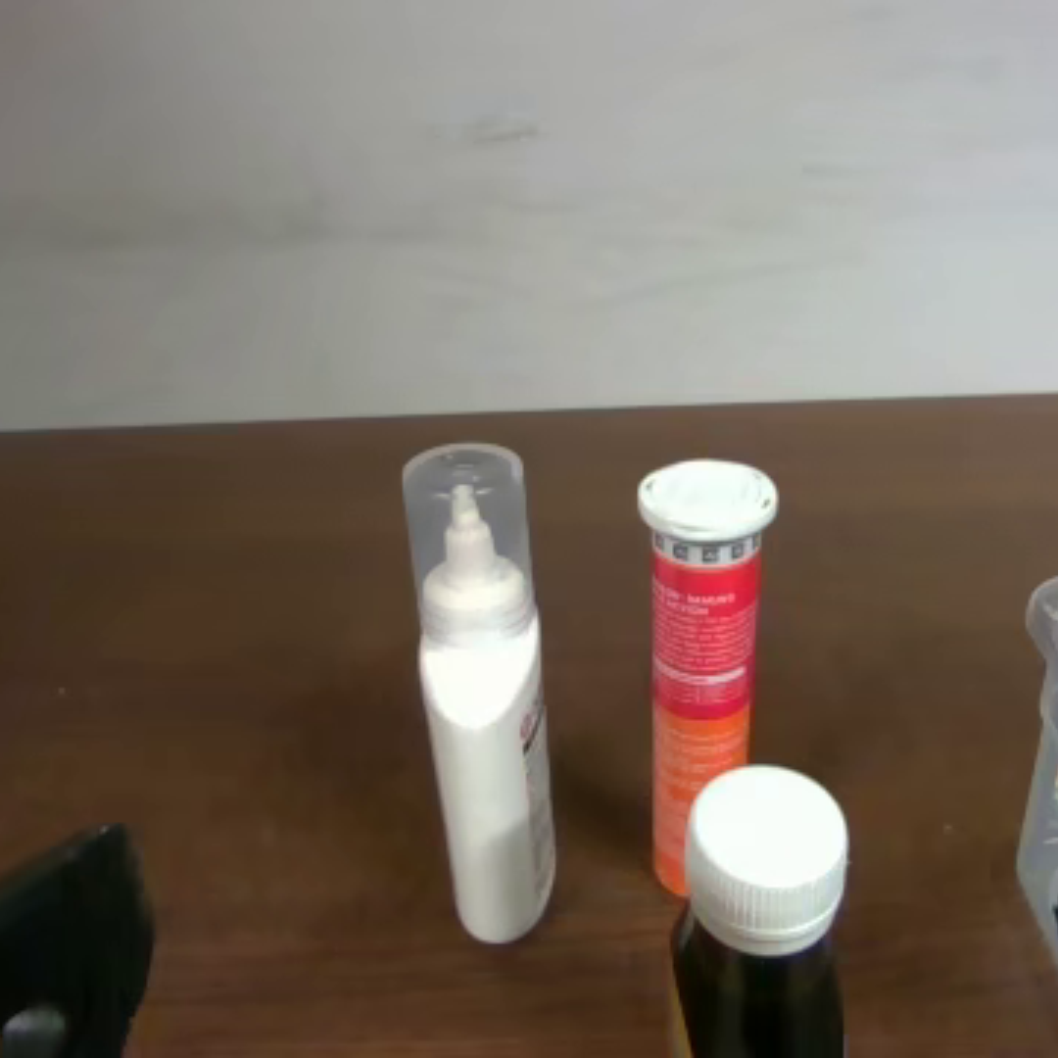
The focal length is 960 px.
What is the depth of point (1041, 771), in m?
0.271
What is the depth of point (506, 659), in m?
0.244
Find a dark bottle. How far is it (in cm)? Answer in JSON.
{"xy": [768, 836], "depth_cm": 17.5}
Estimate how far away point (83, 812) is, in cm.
33.5
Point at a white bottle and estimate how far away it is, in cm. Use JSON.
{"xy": [480, 648], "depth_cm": 24.3}
